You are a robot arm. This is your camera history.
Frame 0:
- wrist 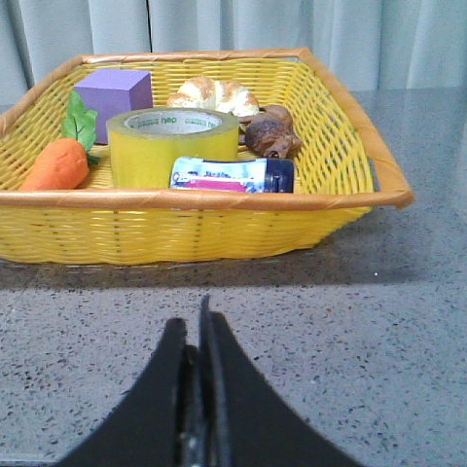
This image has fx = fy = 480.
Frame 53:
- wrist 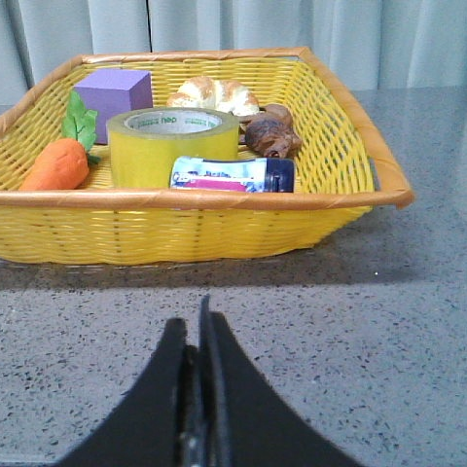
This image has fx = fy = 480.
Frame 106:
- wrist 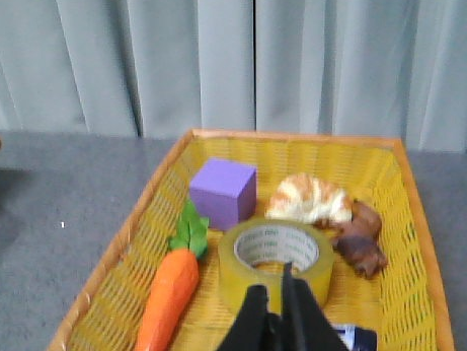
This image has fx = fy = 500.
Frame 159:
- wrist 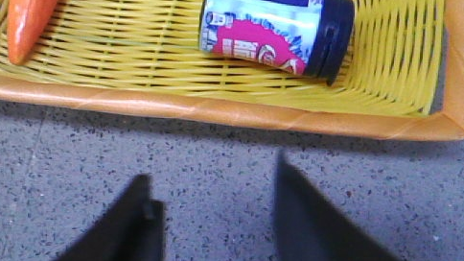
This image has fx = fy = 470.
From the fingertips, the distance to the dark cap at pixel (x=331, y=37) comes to fifteen centimetres.
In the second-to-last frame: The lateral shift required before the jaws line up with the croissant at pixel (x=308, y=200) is four centimetres to the right.
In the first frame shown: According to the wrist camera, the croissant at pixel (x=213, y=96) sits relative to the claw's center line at two centimetres up.
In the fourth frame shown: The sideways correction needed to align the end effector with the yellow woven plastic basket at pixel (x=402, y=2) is eleven centimetres to the right.
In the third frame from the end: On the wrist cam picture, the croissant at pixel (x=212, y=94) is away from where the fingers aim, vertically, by two centimetres up.
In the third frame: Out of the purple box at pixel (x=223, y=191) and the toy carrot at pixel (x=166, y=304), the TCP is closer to the toy carrot.
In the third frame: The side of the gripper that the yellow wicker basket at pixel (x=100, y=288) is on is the left.
